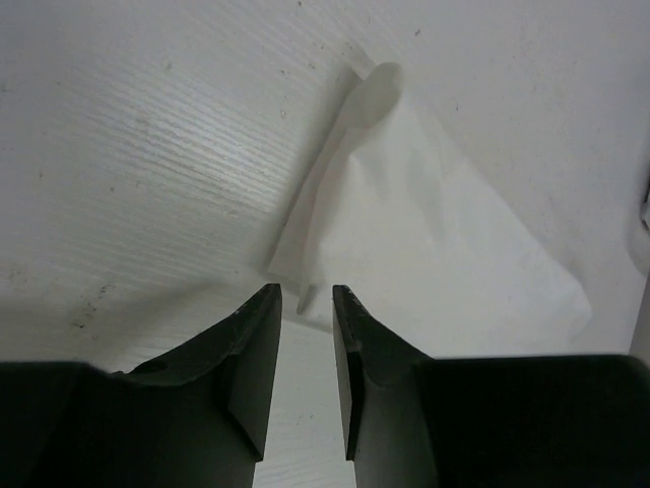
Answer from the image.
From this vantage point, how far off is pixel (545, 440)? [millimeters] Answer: around 30 millimeters
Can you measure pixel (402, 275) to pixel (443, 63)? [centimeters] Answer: around 12.5 centimeters
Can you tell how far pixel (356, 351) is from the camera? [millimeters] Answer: around 83 millimeters
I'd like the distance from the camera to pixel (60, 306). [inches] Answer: around 4.9 inches
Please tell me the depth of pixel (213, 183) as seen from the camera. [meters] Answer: around 0.152 meters
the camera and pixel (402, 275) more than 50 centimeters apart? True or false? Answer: false
